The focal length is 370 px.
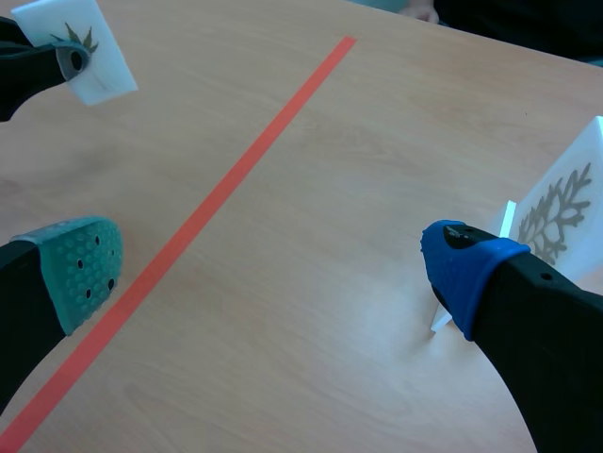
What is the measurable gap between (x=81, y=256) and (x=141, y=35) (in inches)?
22.93

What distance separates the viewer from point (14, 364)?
0.08 meters

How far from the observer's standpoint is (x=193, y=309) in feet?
1.08

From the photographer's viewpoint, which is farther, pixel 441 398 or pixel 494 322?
pixel 441 398

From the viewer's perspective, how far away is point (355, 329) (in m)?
0.32

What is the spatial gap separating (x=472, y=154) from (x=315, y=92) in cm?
21.0

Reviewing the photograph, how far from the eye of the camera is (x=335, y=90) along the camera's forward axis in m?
0.48

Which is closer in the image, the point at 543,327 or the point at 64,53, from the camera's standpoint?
the point at 543,327

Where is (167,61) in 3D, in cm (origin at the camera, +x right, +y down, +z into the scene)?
(-19.9, -23.1, 51.9)

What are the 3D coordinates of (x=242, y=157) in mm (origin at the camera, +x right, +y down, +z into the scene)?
(-74, -77, 423)

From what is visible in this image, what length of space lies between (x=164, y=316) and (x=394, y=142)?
310 mm

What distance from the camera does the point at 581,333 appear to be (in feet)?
0.20

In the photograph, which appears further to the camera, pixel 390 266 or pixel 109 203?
pixel 109 203

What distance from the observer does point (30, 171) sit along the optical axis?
414 millimetres

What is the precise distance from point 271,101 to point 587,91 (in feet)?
1.37

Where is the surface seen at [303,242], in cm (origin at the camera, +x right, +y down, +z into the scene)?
(-0.4, 1.7, 36.6)

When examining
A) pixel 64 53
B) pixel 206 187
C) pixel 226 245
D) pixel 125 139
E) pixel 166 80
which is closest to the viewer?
pixel 64 53

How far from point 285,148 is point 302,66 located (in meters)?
0.15

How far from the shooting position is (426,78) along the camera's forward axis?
1.626 ft

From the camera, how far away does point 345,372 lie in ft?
0.99

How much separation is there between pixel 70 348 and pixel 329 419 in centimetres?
22.5

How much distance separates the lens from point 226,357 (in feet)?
1.01

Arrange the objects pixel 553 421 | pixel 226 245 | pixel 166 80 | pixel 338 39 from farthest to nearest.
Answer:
pixel 338 39
pixel 166 80
pixel 226 245
pixel 553 421
